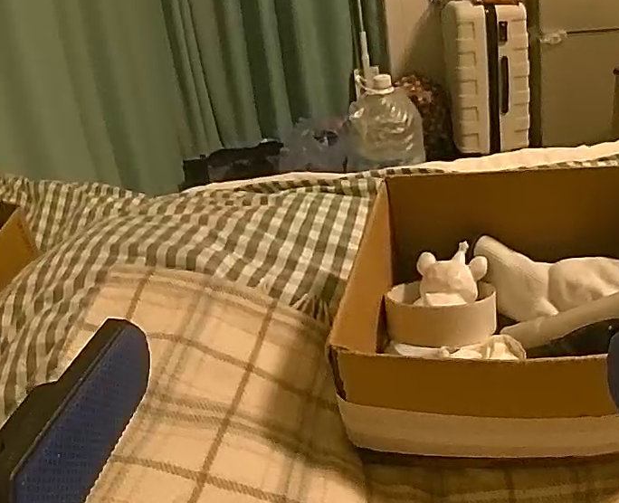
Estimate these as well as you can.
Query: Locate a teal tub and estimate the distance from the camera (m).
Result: This image doesn't seem to have a teal tub in it.
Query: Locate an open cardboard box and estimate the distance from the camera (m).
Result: [490, 385], 0.268 metres
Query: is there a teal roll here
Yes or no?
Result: no
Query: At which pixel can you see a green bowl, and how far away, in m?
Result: I can't tell, because I don't see any green bowl.
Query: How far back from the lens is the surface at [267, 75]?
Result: about 2.328 metres
